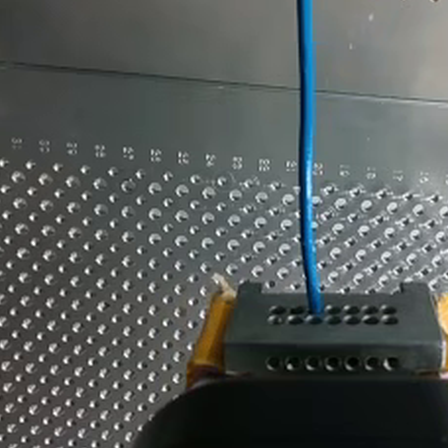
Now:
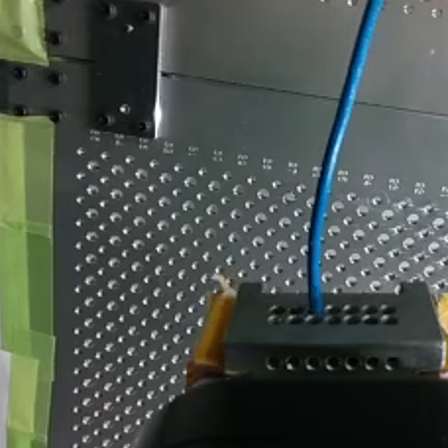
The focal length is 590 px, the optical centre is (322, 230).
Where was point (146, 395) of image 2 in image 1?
[4, 410]
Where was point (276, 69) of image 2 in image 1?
[96, 49]
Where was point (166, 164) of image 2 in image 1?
out of view
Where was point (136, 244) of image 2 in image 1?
out of view
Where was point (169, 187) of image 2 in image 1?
out of view
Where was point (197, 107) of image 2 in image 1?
[15, 95]
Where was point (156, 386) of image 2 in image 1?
[13, 398]
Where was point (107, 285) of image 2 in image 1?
out of view
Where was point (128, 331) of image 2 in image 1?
out of view
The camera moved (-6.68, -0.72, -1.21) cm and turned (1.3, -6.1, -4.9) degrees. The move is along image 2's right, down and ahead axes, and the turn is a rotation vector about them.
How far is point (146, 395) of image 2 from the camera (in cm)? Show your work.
Same point in image 1: (4, 410)
Lens distortion: small
With the camera's turn undone = (4, 410) rotated by (-1.3, 6.1, 4.9) degrees = (65, 391)
Parallax in x = 65 - 146 = -81 px
Pixels from centre = 65 - 322 = -257 px
Depth = (focal length * move right - pixels from centre * move ahead) / parallax = (590 * (-6.68) - (-257) * (-1.21)) / (-81) = (-3941.2 - 310.97) / (-81) = -4252.17 / (-81) = 52.5 cm
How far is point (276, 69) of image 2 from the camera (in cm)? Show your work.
Same point in image 1: (96, 49)
Lens distortion: small
With the camera's turn undone = (96, 49) rotated by (-1.3, 6.1, 4.9) degrees = (182, 54)
Parallax in x = 182 - 276 = -94 px
Pixels from centre = 182 - 322 = -140 px
Depth = (focal length * move right - pixels from centre * move ahead) / parallax = (590 * (-6.68) - (-140) * (-1.21)) / (-94) = (-3941.2 - 169.4) / (-94) = -4110.6 / (-94) = 43.7 cm
